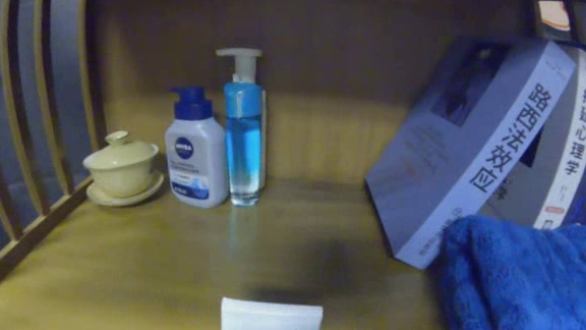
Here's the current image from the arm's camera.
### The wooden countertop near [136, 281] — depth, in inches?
8.6

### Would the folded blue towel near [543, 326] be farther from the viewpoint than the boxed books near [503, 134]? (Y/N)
N.

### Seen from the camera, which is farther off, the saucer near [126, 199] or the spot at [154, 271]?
saucer near [126, 199]

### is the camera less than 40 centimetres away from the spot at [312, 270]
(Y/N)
Y.

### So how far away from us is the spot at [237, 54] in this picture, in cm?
30.7

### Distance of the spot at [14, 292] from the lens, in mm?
186

